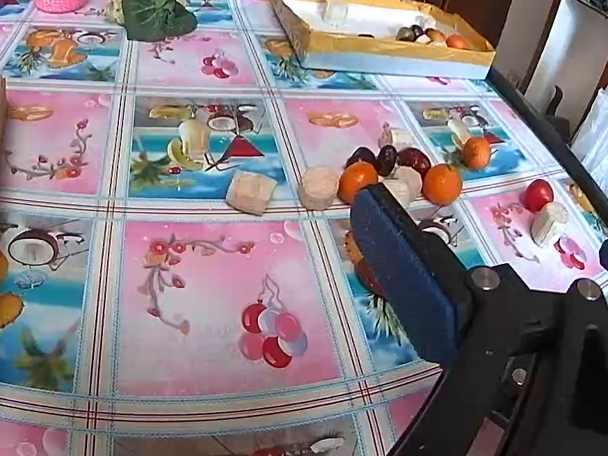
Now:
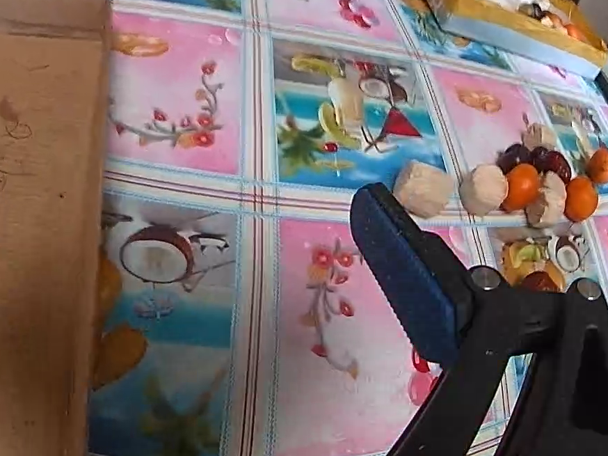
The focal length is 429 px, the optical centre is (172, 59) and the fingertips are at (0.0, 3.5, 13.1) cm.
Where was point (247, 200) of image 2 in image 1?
[102, 210]
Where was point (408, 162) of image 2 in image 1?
[235, 173]
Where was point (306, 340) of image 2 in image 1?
[143, 305]
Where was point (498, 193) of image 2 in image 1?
[327, 189]
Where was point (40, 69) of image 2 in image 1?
out of view
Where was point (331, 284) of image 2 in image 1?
[165, 265]
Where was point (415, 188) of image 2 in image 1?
[237, 190]
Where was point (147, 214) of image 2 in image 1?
[28, 223]
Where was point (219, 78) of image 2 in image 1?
[89, 130]
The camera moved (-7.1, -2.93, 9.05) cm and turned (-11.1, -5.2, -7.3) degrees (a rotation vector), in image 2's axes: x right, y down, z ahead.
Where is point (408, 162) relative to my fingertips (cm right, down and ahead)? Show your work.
Match in image 1: (235, 173)
Lens distortion: too large to triangulate
Depth ≈ 21.7 cm
Right of the camera ≈ 13.7 cm
Down from the camera ≈ 6.0 cm
From the fingertips = (right, down, depth) − fingertips = (13.7, 6.0, 21.7) − (0.0, 3.5, 13.1) = (13.7, 2.5, 8.6) cm
Is that point where the fingertips would close? no
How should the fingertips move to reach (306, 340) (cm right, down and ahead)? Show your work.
Match in image 1: (143, 305)
Lens distortion: too large to triangulate
Depth ≈ 15.4 cm
Right of the camera ≈ 6.0 cm
Down from the camera ≈ 12.5 cm
From the fingertips = (right, down, depth) − fingertips = (6.0, 12.5, 15.4) − (0.0, 3.5, 13.1) = (6.0, 9.0, 2.3) cm
Is that point where the fingertips would close? no
